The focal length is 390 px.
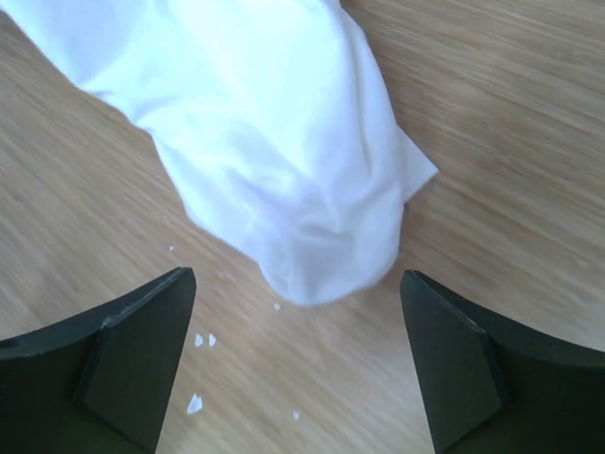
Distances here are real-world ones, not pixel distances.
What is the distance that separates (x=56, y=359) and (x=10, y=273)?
324 mm

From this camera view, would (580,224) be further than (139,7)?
No

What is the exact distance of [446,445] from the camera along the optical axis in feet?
0.331

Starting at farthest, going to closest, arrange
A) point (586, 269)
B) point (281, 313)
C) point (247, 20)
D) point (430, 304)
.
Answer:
1. point (281, 313)
2. point (247, 20)
3. point (586, 269)
4. point (430, 304)

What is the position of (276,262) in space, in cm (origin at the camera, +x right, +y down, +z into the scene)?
(-1.2, 1.7, 18.5)

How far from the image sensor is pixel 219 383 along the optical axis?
0.760 feet

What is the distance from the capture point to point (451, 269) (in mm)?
173

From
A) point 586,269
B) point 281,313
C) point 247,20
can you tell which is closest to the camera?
point 586,269

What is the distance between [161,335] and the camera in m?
0.115

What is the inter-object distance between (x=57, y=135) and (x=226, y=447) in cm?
24.8

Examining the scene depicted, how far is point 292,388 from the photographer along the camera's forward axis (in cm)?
21.0

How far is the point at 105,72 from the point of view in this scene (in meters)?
0.202

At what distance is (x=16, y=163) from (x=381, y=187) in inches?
11.89

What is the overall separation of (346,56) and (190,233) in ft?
0.442

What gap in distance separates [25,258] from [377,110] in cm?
30.2

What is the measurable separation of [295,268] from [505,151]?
10.2cm

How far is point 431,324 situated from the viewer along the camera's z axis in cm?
11.3

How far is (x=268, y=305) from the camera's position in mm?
214

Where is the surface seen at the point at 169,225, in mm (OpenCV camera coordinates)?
(-83, -1, 244)

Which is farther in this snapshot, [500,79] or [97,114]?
[97,114]

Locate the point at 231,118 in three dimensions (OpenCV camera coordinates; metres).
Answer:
(-0.035, -0.054, 0.194)

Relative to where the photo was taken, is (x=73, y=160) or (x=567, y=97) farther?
(x=73, y=160)

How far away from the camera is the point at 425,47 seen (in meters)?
0.174
